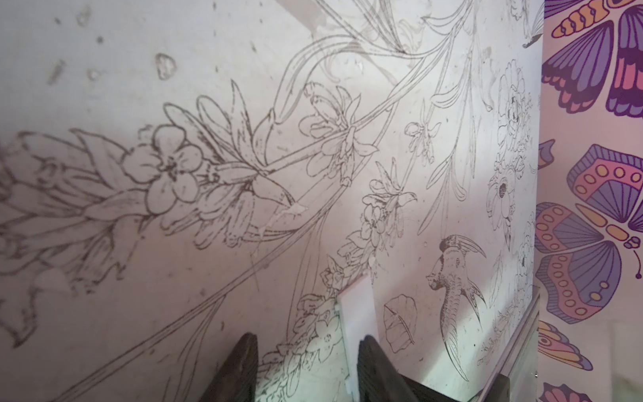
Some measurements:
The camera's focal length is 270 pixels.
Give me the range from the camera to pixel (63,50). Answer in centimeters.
5.9cm
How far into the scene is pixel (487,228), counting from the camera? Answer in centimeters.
27.2cm
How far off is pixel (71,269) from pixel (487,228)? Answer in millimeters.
307mm
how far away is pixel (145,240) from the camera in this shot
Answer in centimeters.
7.2cm
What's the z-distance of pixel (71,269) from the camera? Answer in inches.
2.4in
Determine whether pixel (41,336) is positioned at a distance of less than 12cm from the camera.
yes
